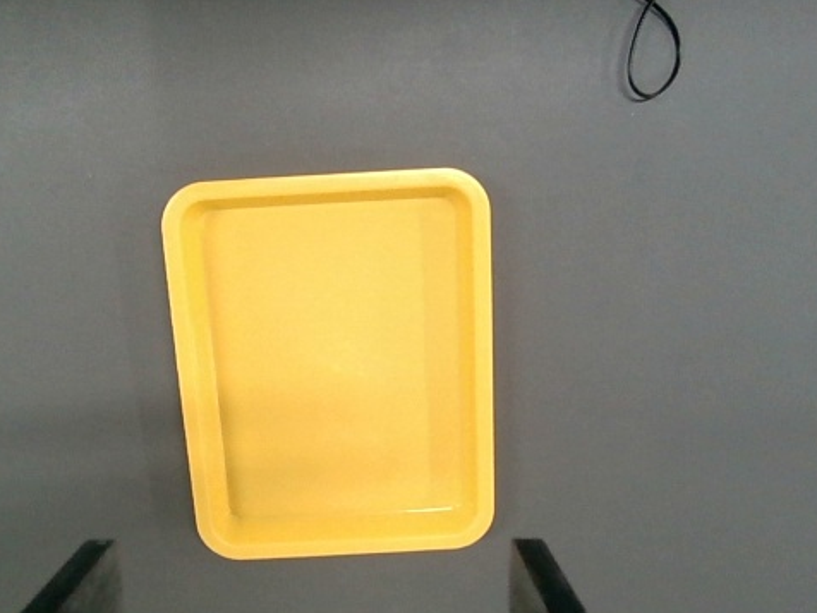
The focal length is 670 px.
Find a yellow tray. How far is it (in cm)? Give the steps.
Position in the image: (333, 364)
Endpoints: (323, 176), (344, 553)
Size in the image = sqrt((344 - 323)^2 + (553 - 176)^2) = 378 px
Actual size: about 33.3 cm
Distance = focal length * actual size / size in the image = 670 * 33.3 / 378 = 59.0 cm
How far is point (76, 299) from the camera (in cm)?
57.8
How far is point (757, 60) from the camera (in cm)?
53.2
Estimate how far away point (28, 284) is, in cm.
57.5
